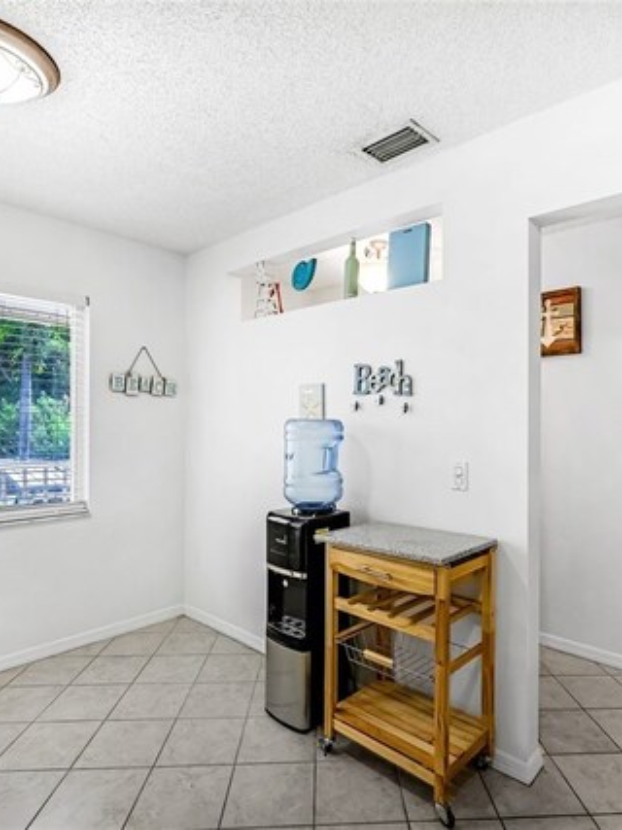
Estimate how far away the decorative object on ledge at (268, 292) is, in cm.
320.1
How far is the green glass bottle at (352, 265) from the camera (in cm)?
272.1
